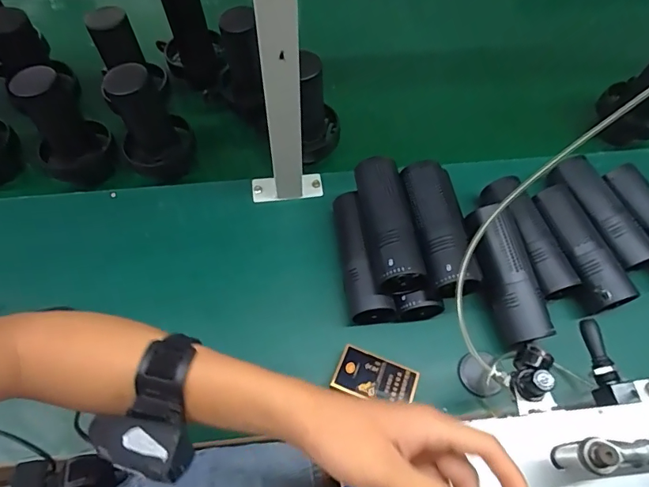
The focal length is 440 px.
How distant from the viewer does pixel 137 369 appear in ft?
1.01

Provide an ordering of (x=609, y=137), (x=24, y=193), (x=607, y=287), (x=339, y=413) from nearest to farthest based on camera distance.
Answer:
(x=339, y=413), (x=607, y=287), (x=24, y=193), (x=609, y=137)

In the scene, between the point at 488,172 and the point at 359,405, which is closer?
the point at 359,405

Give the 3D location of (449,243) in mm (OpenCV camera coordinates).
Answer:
(134, 0, 488)

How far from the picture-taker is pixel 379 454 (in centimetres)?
26.5

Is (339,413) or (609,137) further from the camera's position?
(609,137)

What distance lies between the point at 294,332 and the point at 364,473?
0.31 meters

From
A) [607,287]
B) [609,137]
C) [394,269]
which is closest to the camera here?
[394,269]

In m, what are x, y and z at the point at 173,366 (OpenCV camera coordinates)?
(-0.105, 0.085, 0.303)

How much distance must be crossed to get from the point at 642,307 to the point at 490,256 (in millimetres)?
225

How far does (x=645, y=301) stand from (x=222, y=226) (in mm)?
554

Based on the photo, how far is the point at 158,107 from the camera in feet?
2.09

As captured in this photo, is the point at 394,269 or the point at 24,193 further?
the point at 24,193

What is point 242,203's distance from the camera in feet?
2.03

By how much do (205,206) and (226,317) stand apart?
0.16 meters

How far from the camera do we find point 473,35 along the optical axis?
3.861 ft

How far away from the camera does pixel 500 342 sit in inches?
21.92

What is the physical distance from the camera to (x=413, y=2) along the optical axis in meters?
1.07

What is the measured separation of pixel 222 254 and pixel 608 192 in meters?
0.51

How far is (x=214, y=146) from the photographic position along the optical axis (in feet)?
2.41

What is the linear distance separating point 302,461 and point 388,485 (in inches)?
10.67

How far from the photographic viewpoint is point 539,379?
399 millimetres

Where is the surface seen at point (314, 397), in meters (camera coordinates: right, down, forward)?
(-0.008, 0.100, 0.292)
